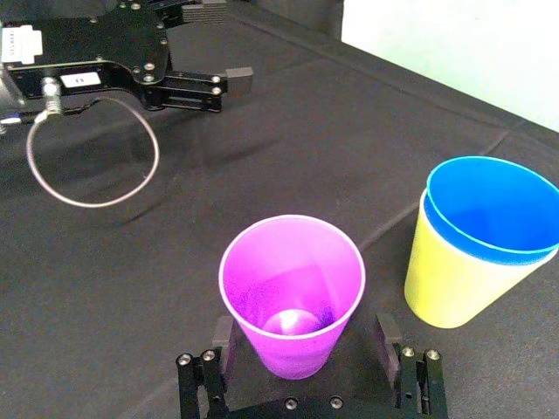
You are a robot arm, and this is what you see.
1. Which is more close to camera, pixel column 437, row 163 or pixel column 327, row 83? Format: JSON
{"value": "pixel column 437, row 163"}
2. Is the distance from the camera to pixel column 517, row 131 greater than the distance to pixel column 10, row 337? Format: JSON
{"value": true}
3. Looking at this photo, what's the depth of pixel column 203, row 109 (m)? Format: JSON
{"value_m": 0.239}
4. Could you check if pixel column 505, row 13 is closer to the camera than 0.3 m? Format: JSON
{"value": false}
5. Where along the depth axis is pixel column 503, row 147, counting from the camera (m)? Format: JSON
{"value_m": 0.335}
